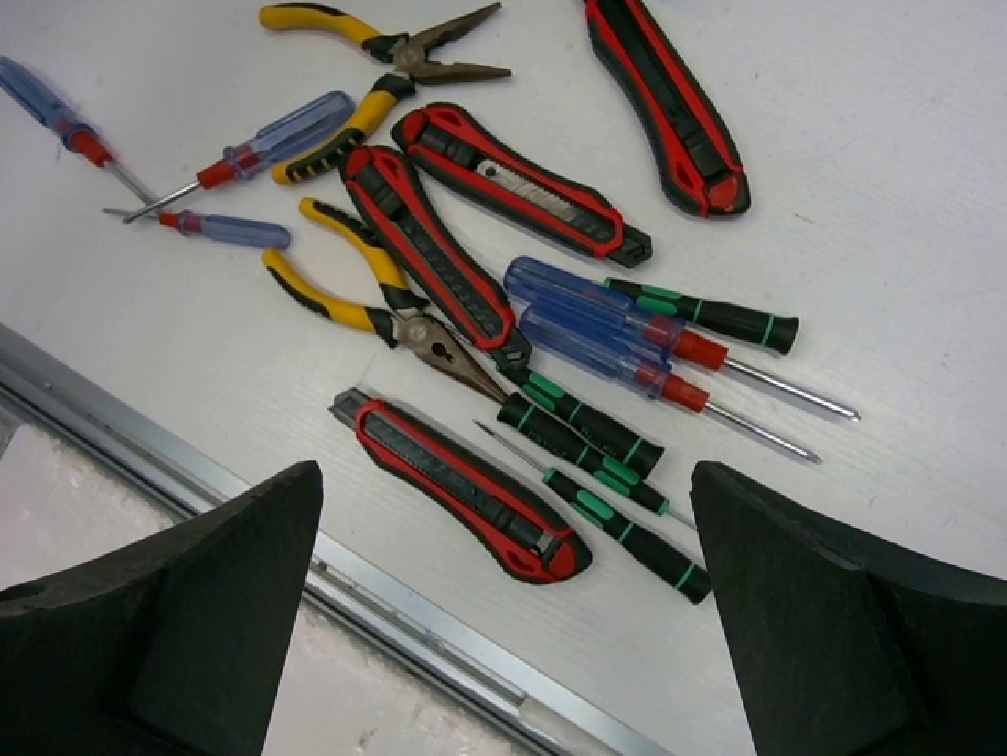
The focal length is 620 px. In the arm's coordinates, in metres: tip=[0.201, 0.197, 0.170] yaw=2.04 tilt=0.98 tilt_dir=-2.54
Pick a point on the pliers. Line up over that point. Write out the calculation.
Pliers: at (406, 51)
Going straight down, the gripper lands at: (572, 467)
Gap right in the picture ≈ -0.086 m
Gap up in the picture ≈ 0.234 m
Picture right, in the arm's axes = (cos(yaw), sin(yaw)) = (cos(2.04), sin(2.04)) = (-0.452, 0.892)
Picture up, in the arm's axes = (-sin(yaw), cos(yaw)) = (-0.892, -0.452)
Move = gap right · picture right + gap up · picture up = -0.086 · (-0.452, 0.892) + 0.234 · (-0.892, -0.452) = (-0.170, -0.182) m
Target = tip + move = (0.201, 0.197) + (-0.170, -0.182) = (0.031, 0.015) m
Length of the move = √((-0.170)² + (-0.182)²) = 0.249 m
Lined up before the move (within 0.02 m)? 0.249 ≥ 0.02, so no
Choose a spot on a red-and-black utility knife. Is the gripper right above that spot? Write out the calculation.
Red-and-black utility knife: at (438, 137)
Going straight down, the gripper lands at: (572, 467)
Gap right in the picture ≈ -0.066 m
Gap up in the picture ≈ 0.177 m
Picture right, in the arm's axes = (cos(yaw), sin(yaw)) = (cos(2.04), sin(2.04)) = (-0.452, 0.892)
Picture up, in the arm's axes = (-sin(yaw), cos(yaw)) = (-0.892, -0.452)
Move = gap right · picture right + gap up · picture up = -0.066 · (-0.452, 0.892) + 0.177 · (-0.892, -0.452) = (-0.128, -0.139) m
Target = tip + move = (0.201, 0.197) + (-0.128, -0.139) = (0.073, 0.058) m
Length of the move = √((-0.128)² + (-0.139)²) = 0.189 m
Lined up (within 0.02 m)? 0.189 ≥ 0.02, so no
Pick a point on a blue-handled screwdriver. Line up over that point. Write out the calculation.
Blue-handled screwdriver: at (71, 134)
Going straight down, the gripper lands at: (572, 467)
Gap right in the picture ≈ -0.303 m
Gap up in the picture ≈ 0.207 m
Picture right, in the arm's axes = (cos(yaw), sin(yaw)) = (cos(2.04), sin(2.04)) = (-0.452, 0.892)
Picture up, in the arm's axes = (-sin(yaw), cos(yaw)) = (-0.892, -0.452)
Move = gap right · picture right + gap up · picture up = -0.303 · (-0.452, 0.892) + 0.207 · (-0.892, -0.452) = (-0.048, -0.364) m
Target = tip + move = (0.201, 0.197) + (-0.048, -0.364) = (0.153, -0.167) m
Length of the move = √((-0.048)² + (-0.364)²) = 0.367 m
Lined up before the move (within 0.02 m)? 0.367 ≥ 0.02, so no
